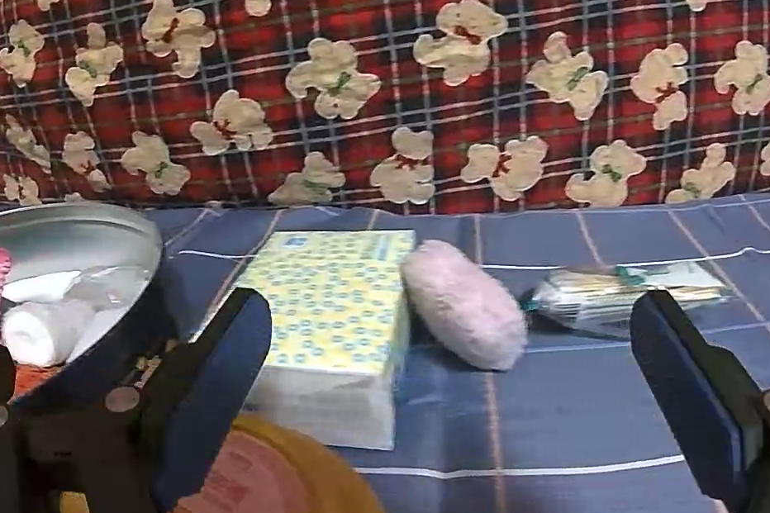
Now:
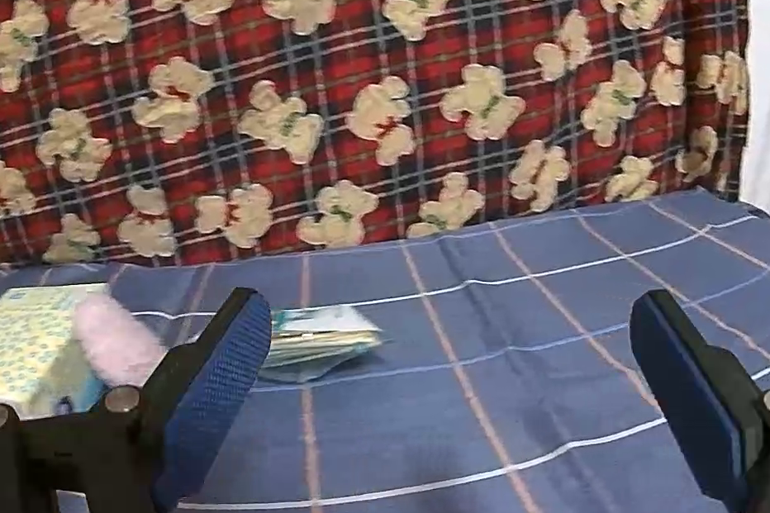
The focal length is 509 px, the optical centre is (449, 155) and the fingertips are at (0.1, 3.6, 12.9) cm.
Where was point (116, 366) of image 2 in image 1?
[487, 325]
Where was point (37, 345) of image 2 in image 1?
[368, 302]
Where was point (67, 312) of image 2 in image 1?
[387, 263]
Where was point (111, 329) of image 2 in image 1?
[476, 284]
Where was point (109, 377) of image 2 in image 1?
[475, 338]
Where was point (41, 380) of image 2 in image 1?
[389, 345]
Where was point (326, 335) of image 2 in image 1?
[679, 290]
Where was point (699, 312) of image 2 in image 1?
out of view
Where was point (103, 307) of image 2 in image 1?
[457, 259]
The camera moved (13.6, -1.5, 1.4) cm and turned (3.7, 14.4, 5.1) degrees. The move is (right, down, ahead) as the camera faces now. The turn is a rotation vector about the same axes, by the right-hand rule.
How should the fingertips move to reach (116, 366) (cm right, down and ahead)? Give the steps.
In image 1: (487, 325)
Lens distortion: too large to triangulate
Depth by eye ~ 19.5 cm
Right of the camera ~ -16.3 cm
Down from the camera ~ 10.4 cm
Offset = (right, down, depth) - fingertips = (-16.3, 10.4, 19.5) - (0.1, 3.6, 12.9) = (-16.4, 6.8, 6.6) cm
Between the fingers? no
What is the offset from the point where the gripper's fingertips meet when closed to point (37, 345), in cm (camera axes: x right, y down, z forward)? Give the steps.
In image 1: (368, 302)
Lens distortion: too large to triangulate
Depth by eye ~ 19.0 cm
Right of the camera ~ -21.9 cm
Down from the camera ~ 10.1 cm
Offset = (right, down, depth) - fingertips = (-21.9, 10.1, 19.0) - (0.1, 3.6, 12.9) = (-22.0, 6.5, 6.1) cm
Between the fingers? no
